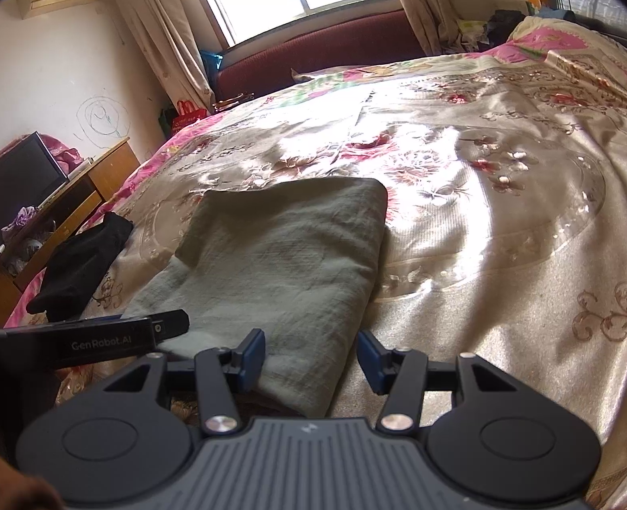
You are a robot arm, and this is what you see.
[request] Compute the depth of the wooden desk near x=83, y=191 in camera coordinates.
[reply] ~1170 millimeters
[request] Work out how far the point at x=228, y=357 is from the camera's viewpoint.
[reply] ~96 millimeters
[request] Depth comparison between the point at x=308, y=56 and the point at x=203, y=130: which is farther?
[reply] the point at x=308, y=56
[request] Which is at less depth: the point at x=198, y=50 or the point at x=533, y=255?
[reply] the point at x=533, y=255
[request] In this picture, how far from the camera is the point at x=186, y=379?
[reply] ~81 millimeters
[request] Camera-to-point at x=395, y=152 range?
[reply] ~387 millimeters
